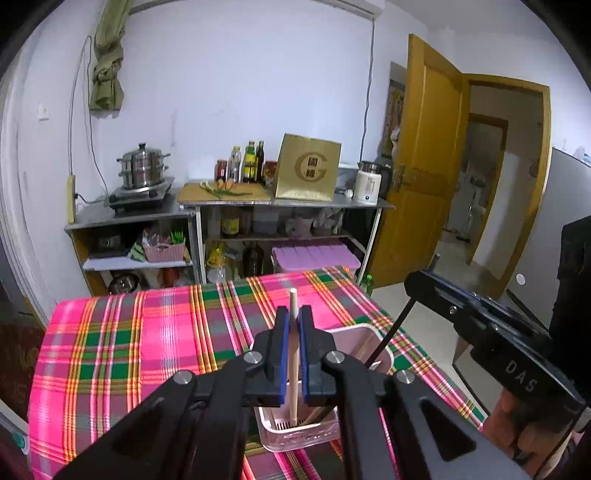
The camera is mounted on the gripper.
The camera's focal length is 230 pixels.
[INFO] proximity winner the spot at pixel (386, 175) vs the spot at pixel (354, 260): spot at pixel (386, 175)
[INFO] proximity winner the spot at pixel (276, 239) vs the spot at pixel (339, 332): spot at pixel (339, 332)
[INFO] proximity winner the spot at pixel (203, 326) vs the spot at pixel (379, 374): spot at pixel (379, 374)
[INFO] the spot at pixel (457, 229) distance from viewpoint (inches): 124.2
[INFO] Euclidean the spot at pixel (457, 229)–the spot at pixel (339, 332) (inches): 160.0
